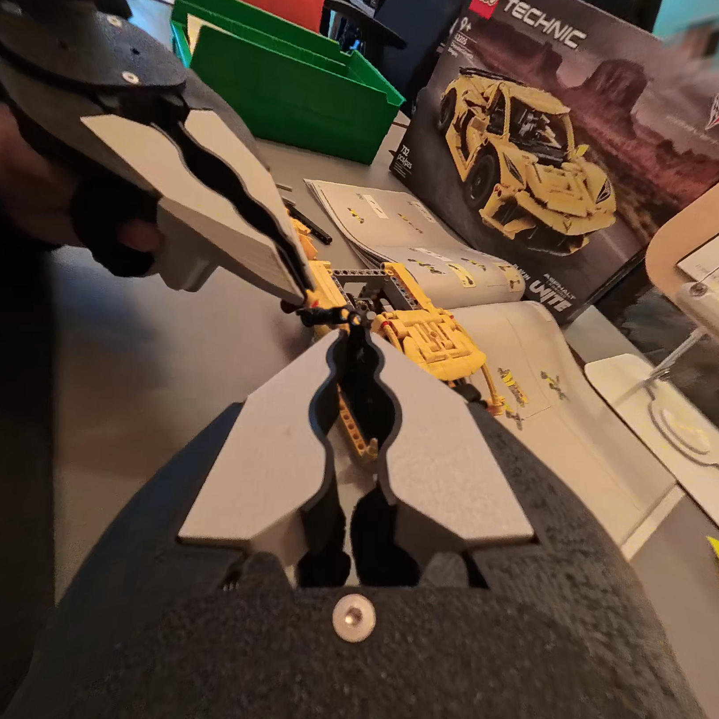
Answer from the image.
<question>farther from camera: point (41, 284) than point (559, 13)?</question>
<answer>No.</answer>
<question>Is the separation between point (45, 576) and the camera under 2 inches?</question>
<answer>No.</answer>
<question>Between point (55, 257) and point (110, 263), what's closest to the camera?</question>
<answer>point (110, 263)</answer>
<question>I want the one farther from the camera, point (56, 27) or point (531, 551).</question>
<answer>point (56, 27)</answer>
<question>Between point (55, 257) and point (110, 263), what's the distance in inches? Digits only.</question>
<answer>5.5</answer>
